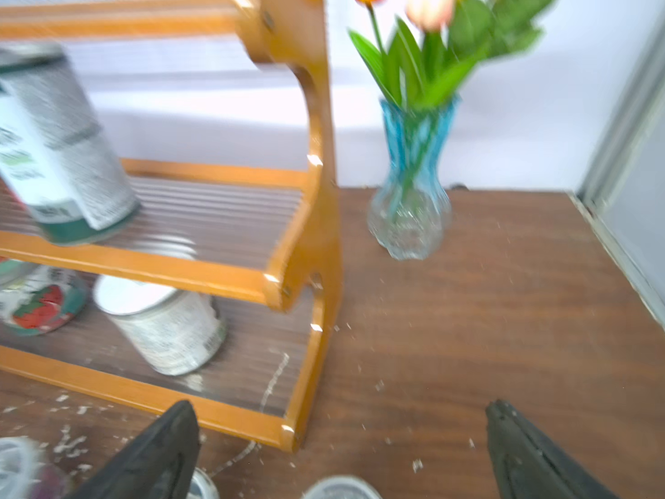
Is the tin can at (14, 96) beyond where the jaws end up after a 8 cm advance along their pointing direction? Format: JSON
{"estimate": true}
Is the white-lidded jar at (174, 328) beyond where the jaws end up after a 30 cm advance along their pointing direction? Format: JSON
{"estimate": false}
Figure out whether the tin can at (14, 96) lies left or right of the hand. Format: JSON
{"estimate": "left"}
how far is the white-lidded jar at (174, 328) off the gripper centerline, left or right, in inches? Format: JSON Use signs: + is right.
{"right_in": -5.9}
